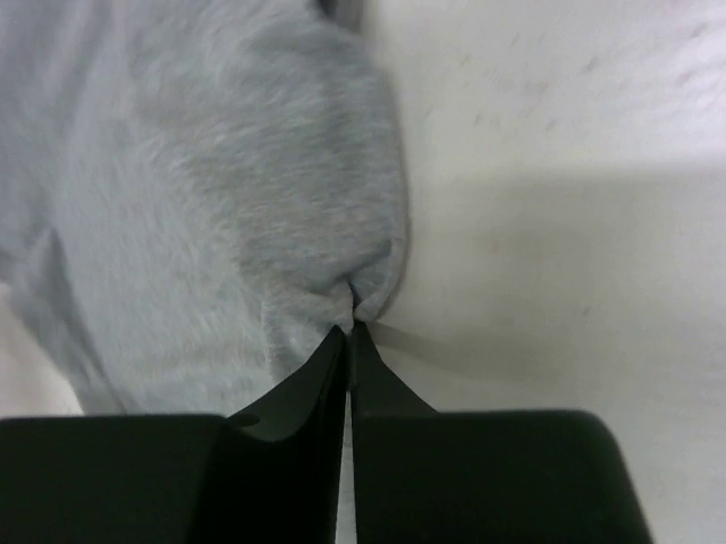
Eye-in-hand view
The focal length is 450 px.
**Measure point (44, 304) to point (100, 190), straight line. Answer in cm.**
10.8

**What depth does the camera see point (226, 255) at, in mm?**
176

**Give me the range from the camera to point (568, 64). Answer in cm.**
10.0

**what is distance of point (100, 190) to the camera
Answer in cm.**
23.3

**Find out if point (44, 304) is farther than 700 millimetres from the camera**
No.

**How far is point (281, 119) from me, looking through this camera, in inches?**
5.9

